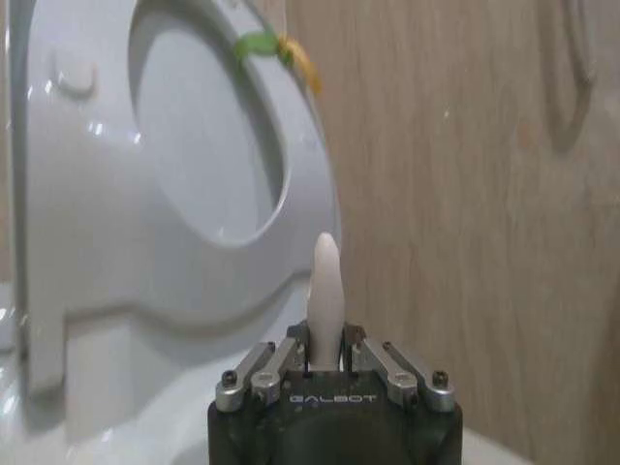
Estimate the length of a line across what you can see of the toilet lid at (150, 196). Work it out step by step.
Actual size ≈ 37.1 cm
Opposite edges: (14, 196), (335, 196)
Size in the image = 335 − 14 = 321 px
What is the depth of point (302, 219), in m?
0.460
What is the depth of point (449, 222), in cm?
67.1
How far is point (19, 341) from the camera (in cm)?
26.0
